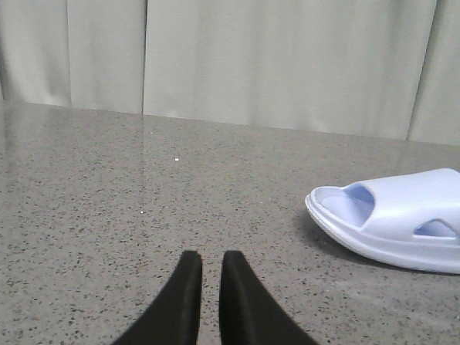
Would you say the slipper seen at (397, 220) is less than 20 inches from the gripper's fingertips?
yes
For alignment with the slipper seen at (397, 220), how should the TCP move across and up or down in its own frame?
right by 5.4 inches; down by 2.4 inches
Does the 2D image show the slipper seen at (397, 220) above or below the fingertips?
above
